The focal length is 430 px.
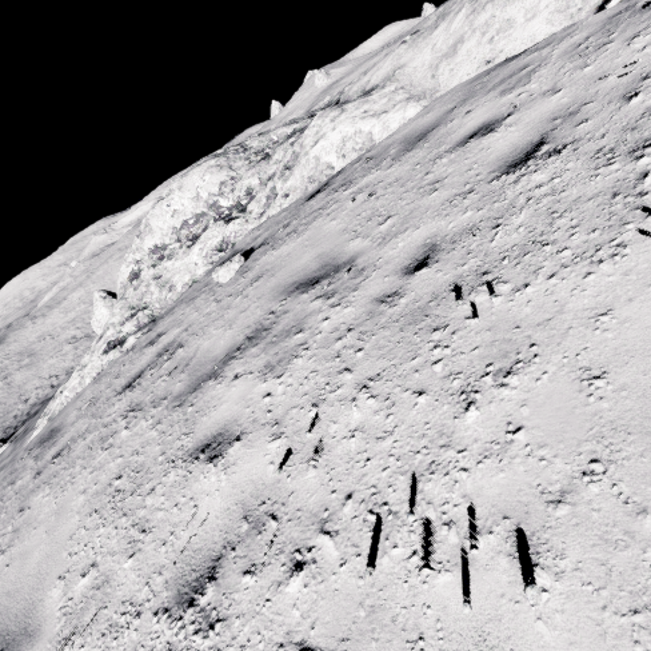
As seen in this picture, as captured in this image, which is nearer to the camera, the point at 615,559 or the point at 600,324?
the point at 615,559

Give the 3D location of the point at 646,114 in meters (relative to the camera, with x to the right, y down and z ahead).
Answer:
(2.37, -1.57, 2.96)

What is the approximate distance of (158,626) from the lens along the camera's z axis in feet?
9.55

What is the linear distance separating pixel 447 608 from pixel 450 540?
264 mm

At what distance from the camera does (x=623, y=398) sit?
189 centimetres

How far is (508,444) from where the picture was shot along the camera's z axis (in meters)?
2.10

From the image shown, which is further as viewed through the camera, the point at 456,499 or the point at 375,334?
the point at 375,334

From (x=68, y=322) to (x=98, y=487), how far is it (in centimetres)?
6484

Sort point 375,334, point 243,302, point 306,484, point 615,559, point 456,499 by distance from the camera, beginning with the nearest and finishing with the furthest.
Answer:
point 615,559 < point 456,499 < point 306,484 < point 375,334 < point 243,302

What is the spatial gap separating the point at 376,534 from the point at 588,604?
993 millimetres

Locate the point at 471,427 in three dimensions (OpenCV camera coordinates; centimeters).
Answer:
(79, 54, 228)

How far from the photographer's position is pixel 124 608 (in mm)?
3213

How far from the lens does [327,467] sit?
9.07 ft

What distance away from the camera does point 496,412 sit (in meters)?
2.24

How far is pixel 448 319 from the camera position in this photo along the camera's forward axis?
9.50 ft

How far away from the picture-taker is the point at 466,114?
5.04m

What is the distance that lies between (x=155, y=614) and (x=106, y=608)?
0.63 m

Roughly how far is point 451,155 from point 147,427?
4475 millimetres

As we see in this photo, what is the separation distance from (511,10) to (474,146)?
3.23 metres

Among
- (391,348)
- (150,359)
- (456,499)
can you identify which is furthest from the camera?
(150,359)

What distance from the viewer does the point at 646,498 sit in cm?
164

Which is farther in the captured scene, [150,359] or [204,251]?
[204,251]

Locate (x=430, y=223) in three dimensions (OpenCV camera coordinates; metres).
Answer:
(0.98, -0.96, 3.88)
